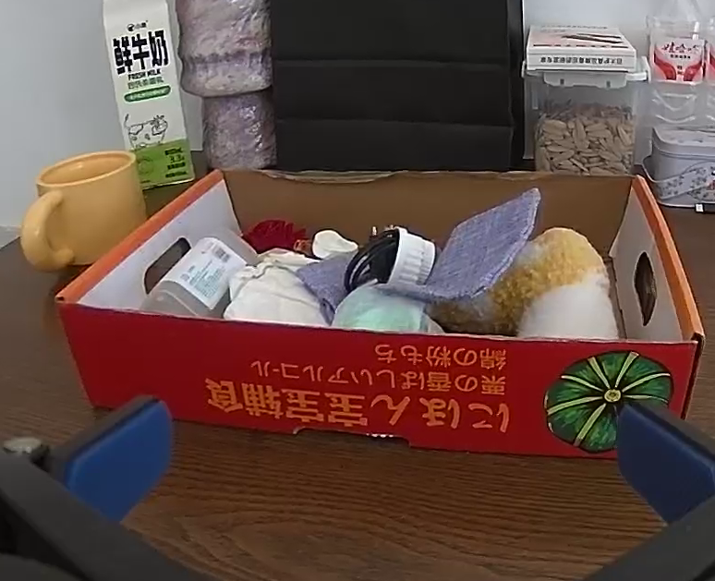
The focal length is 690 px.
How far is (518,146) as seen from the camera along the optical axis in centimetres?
66.5

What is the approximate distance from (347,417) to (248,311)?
87 mm

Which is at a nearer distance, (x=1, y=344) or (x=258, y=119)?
(x=1, y=344)

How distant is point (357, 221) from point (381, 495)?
26.6cm

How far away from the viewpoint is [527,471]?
0.31m

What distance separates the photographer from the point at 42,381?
411 mm

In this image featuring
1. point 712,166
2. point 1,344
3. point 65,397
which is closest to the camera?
point 65,397

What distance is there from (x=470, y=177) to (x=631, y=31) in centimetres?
32.4

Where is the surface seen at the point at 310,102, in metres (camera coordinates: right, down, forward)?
(-0.050, -0.196, 0.699)

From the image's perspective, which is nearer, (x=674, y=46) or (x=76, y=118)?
(x=674, y=46)

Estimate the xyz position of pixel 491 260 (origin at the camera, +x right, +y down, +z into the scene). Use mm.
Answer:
(68, -15, 342)

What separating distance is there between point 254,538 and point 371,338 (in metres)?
0.10

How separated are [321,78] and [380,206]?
23.2cm

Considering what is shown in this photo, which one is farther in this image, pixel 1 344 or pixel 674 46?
pixel 674 46

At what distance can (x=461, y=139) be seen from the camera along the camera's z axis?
2.153 ft

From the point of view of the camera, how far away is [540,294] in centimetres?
35.1

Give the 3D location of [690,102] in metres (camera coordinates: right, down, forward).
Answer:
(0.335, -0.187, 0.616)

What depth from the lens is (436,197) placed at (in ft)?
1.66

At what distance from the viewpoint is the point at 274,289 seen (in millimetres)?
392

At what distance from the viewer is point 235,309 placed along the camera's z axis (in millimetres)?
383

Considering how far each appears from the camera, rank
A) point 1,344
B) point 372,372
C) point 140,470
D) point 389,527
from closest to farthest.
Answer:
point 140,470 → point 389,527 → point 372,372 → point 1,344

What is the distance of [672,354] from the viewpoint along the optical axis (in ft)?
0.90

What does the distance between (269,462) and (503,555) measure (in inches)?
5.01
